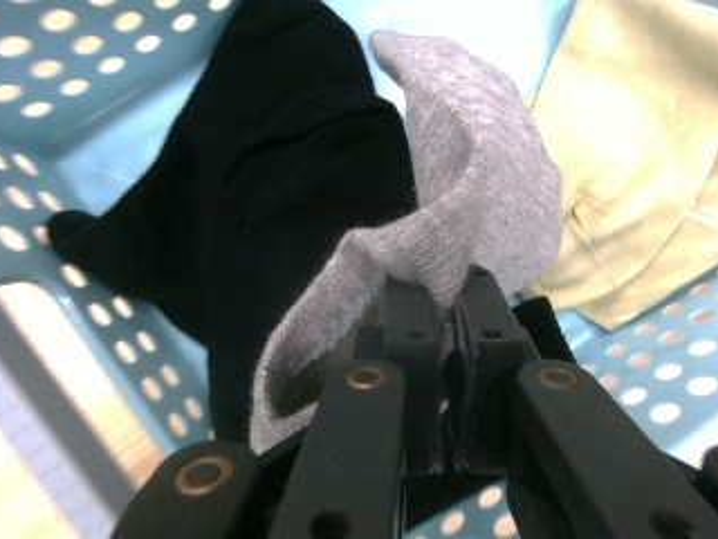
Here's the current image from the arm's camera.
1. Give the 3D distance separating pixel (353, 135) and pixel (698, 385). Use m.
Approx. 0.144 metres
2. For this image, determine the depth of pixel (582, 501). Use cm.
Approx. 5.1 centimetres
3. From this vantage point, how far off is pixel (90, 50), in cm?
Approx. 16.5 centimetres
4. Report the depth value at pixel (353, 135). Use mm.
Approx. 181 millimetres
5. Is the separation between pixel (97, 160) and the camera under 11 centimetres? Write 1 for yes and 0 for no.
0
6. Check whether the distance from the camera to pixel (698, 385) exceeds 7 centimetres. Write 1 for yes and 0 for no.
1
